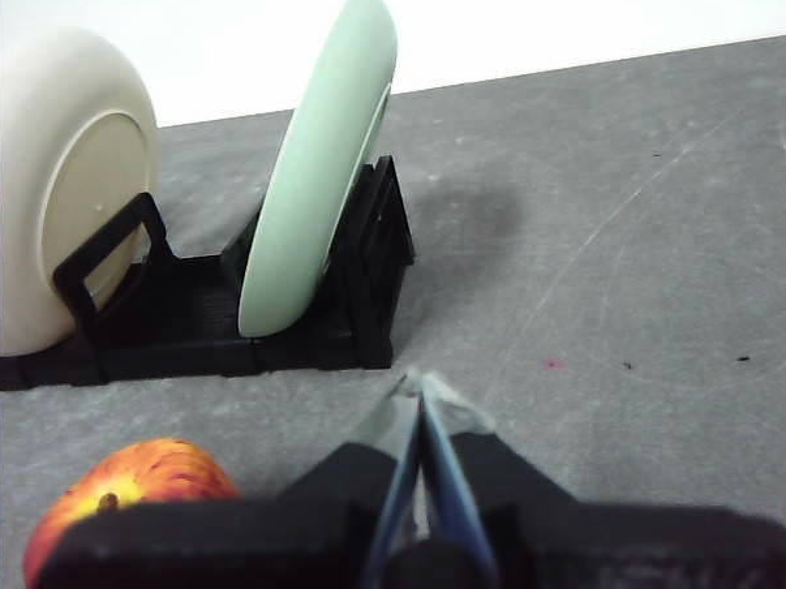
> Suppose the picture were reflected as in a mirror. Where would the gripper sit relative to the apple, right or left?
left
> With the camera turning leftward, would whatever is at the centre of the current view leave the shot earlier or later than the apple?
earlier
